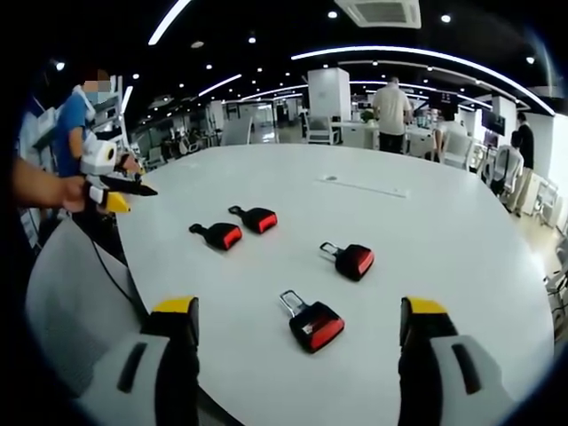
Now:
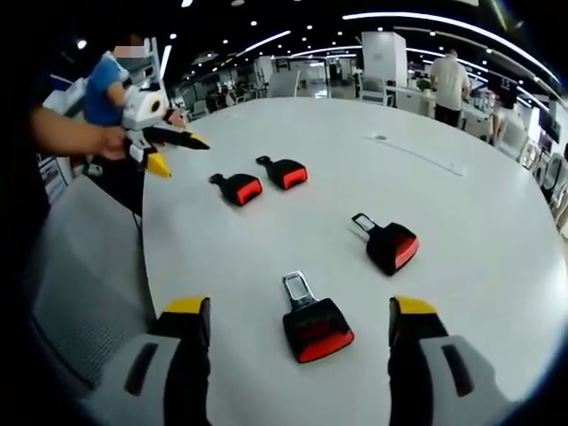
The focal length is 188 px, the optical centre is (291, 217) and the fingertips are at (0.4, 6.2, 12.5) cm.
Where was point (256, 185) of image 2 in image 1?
[237, 231]
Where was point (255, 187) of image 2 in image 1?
[236, 233]
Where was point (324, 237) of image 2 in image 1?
[300, 264]
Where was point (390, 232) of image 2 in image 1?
[351, 251]
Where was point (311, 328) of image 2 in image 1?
[312, 322]
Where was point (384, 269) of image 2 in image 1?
[351, 277]
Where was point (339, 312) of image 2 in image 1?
[329, 309]
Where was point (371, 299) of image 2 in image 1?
[347, 299]
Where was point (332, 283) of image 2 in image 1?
[315, 294]
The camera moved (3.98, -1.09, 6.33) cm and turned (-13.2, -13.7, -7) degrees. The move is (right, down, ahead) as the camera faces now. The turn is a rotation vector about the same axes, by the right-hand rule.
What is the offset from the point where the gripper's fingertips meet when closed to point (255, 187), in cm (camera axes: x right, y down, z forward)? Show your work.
In image 1: (236, 233)
Lens distortion: small
With the camera's turn undone = (236, 233) rotated by (13.2, 13.7, 7) degrees = (283, 186)
Shift in x = 283 - 255 = 28 px
Pixels from centre = 283 - 291 = -8 px
Depth = (focal length * move right - pixels from centre * move ahead) / shift = (188 * 3.98 - (-8) * 6.33) / 28 = (748.24 - (-50.64)) / 28 = 798.88 / 28 = 28.5 cm
Right of the camera ~ -5.6 cm
Down from the camera ~ -4.6 cm
Offset = (right, down, depth) - fingertips = (-5.6, -4.6, 28.5) - (0.4, 6.2, 12.5) = (-6.0, -10.8, 16.0) cm
Would the fingertips close on that exact spot? no
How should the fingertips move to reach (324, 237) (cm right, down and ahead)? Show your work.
In image 1: (300, 264)
Lens distortion: small
With the camera's turn undone = (300, 264) rotated by (13.2, 13.7, 7) degrees = (342, 224)
Shift in x = 342 - 324 = 18 px
Pixels from centre = 342 - 291 = 51 px
Depth = (focal length * move right - pixels from centre * move ahead) / shift = (188 * 3.98 - 51 * 6.33) / 18 = (748.24 - 322.83) / 18 = 425.41 / 18 = 23.6 cm
Right of the camera = (x - centre x) * depth / focal length = (324 - 291) * 23.6 / 188 = 4.1 cm
Down from the camera = (y - centre y) * depth / focal length = (237 - 217) * 23.6 / 188 = 2.5 cm
Offset = (right, down, depth) - fingertips = (4.1, 2.5, 23.6) - (0.4, 6.2, 12.5) = (3.7, -3.7, 11.1) cm
Would the fingertips close on that exact spot? no
